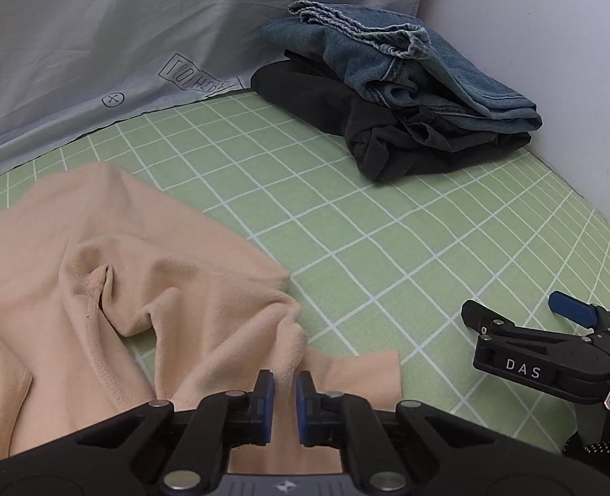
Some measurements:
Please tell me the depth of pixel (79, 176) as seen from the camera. 28 centimetres
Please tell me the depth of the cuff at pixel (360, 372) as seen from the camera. 18 centimetres
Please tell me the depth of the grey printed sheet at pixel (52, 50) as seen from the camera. 27 centimetres
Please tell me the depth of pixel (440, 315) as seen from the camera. 23 centimetres
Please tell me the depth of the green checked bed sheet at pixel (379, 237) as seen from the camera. 27 centimetres
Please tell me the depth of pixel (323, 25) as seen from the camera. 31 centimetres
